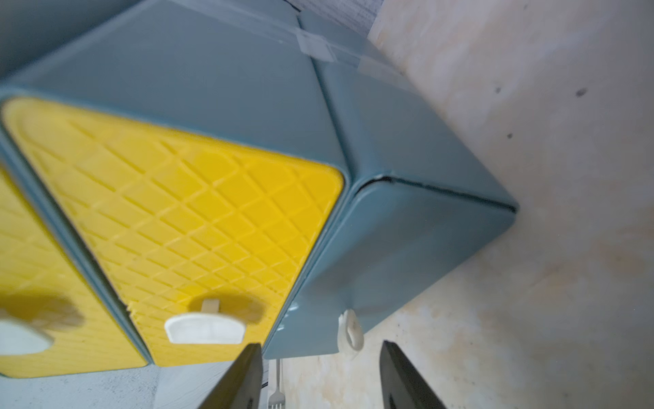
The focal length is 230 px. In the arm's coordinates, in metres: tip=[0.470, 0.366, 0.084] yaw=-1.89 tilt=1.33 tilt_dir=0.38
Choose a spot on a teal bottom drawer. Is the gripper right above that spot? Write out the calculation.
Teal bottom drawer: at (407, 255)
Spot straight below the gripper: (446, 342)
Gap right in the picture ≈ 0.021 m (as if seen from straight overhead; perspective puts the point's pixel left of the landing spot)
Gap up in the picture ≈ 0.034 m
Picture right, in the arm's axes = (cos(yaw), sin(yaw)) = (cos(-1.89), sin(-1.89)) = (-0.314, -0.949)
Picture up, in the arm's axes = (-sin(yaw), cos(yaw)) = (0.949, -0.314)
Move = gap right × picture right + gap up × picture up = 0.021 × (-0.314, -0.949) + 0.034 × (0.949, -0.314) = (0.026, -0.031) m
Target = tip + move = (0.470, 0.366) + (0.026, -0.031) = (0.496, 0.335) m
Length of the move = √(0.026² + (-0.031)²) = 0.040 m
Lined up (within 0.02 m)? 0.040 ≥ 0.02, so no
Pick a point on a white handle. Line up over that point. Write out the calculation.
White handle: at (350, 331)
Spot straight below the gripper: (446, 342)
Gap right in the picture ≈ -0.021 m
Gap up in the picture ≈ 0.004 m
Picture right, in the arm's axes = (cos(yaw), sin(yaw)) = (cos(-1.89), sin(-1.89)) = (-0.314, -0.949)
Picture up, in the arm's axes = (-sin(yaw), cos(yaw)) = (0.949, -0.314)
Move = gap right × picture right + gap up × picture up = -0.021 × (-0.314, -0.949) + 0.004 × (0.949, -0.314) = (0.010, 0.019) m
Target = tip + move = (0.470, 0.366) + (0.010, 0.019) = (0.480, 0.385) m
Length of the move = √(0.010² + 0.019²) = 0.021 m
Already lined up (within 0.02 m)? 0.021 ≥ 0.02, so no
